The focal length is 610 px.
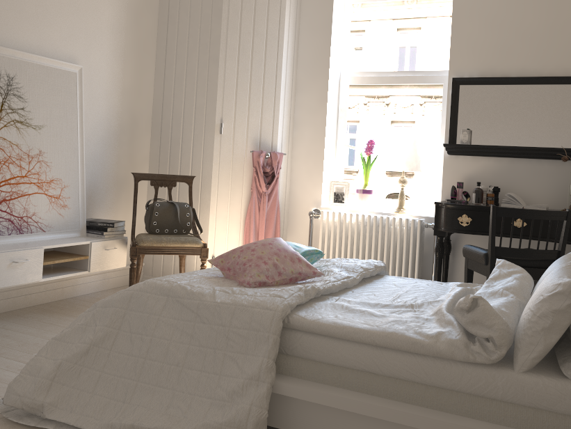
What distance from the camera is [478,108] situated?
176 inches

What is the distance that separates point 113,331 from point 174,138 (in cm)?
266

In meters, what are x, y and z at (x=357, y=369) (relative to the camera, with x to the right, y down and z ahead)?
(0.24, 0.51, 2.09)

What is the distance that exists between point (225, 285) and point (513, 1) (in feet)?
10.4

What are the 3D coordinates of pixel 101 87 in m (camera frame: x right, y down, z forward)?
(-1.34, -0.92, 4.34)

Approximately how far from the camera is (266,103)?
188 inches

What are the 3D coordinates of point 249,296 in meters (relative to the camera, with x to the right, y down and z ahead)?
(-0.13, 0.30, 2.28)

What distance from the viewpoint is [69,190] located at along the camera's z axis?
4.02 metres

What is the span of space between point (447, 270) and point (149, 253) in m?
2.14

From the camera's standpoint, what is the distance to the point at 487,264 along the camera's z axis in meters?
3.54

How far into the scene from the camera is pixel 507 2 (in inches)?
171

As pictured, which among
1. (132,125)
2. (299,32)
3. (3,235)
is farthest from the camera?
(299,32)

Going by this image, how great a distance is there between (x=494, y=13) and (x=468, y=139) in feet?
3.05

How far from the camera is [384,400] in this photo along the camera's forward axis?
201 cm

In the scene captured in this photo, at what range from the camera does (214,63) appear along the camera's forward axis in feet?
15.2

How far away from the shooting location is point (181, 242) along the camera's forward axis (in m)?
4.13

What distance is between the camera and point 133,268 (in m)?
4.02

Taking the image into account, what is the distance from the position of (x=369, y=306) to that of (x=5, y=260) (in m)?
2.09

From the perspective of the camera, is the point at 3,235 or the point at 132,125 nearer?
the point at 3,235

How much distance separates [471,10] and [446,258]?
5.98ft

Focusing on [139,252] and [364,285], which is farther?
[139,252]

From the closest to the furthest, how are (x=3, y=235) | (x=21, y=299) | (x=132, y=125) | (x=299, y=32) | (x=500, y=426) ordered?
(x=500, y=426) → (x=3, y=235) → (x=21, y=299) → (x=132, y=125) → (x=299, y=32)

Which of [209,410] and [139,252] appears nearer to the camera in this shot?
[209,410]
